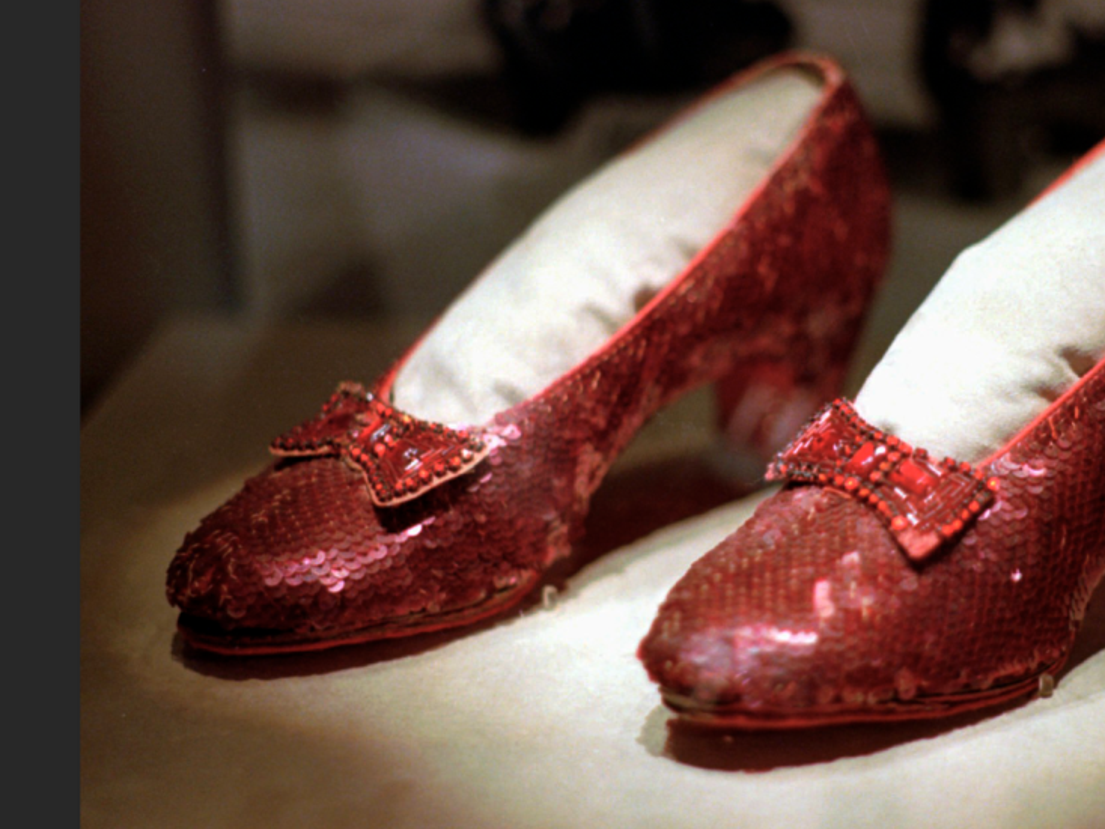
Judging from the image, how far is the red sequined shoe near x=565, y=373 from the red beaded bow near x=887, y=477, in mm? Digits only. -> 88
